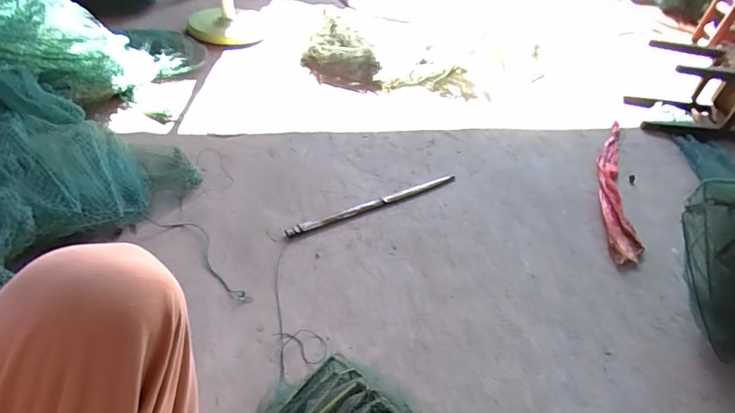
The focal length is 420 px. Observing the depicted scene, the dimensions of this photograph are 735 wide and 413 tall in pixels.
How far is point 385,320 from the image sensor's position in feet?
2.690

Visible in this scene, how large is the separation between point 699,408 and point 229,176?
1.061 m

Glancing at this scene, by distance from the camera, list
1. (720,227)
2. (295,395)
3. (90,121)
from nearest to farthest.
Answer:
1. (295,395)
2. (720,227)
3. (90,121)

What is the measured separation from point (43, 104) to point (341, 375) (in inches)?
35.24

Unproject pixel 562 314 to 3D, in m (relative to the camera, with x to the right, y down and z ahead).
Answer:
(0.398, 0.221, 0.868)

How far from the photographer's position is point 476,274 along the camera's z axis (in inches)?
35.95

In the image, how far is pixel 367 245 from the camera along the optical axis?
3.130 ft

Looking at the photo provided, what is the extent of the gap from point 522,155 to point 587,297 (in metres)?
0.518

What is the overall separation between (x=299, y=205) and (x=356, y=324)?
34.1cm

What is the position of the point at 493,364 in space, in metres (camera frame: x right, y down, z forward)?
(0.227, 0.284, 0.766)

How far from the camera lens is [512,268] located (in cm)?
94.2

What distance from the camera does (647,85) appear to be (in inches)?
66.94

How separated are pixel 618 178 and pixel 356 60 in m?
0.885

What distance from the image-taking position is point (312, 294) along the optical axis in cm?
83.3

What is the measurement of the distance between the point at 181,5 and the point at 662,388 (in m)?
1.970

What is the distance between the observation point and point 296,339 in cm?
76.3

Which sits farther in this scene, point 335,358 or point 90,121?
point 90,121

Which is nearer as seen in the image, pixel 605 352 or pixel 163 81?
pixel 605 352

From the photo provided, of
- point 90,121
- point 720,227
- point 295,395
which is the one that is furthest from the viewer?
point 90,121

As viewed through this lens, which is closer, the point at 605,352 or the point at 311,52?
the point at 605,352

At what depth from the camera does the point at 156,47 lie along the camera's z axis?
51.52 inches

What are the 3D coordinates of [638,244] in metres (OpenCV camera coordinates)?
(0.654, 0.092, 1.025)

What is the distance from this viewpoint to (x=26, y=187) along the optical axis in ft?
2.587
